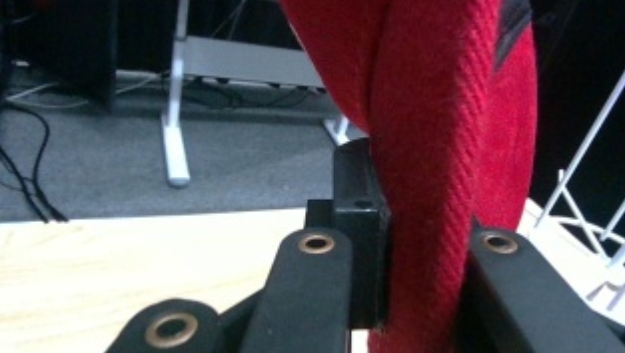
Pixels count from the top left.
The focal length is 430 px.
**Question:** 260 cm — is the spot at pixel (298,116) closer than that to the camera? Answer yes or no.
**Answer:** Yes.

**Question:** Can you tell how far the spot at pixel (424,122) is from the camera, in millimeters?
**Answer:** 73 mm.

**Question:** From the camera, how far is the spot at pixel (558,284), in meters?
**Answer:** 0.063 m.

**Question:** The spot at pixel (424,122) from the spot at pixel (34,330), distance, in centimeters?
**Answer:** 39.4 cm.

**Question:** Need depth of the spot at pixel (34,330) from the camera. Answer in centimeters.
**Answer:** 36.0 cm.

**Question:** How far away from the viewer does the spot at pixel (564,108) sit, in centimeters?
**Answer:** 136.4 cm.

